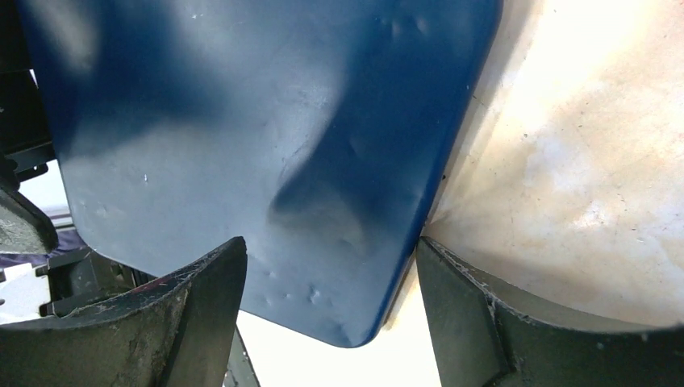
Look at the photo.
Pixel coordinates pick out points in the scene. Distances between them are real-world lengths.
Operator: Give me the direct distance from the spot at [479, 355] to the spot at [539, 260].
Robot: 4.4 cm.
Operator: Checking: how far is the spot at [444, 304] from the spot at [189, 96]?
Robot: 12.7 cm.
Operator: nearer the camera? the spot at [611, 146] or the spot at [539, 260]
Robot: The spot at [611, 146].
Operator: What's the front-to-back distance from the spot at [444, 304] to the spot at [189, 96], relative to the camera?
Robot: 3.2 cm.
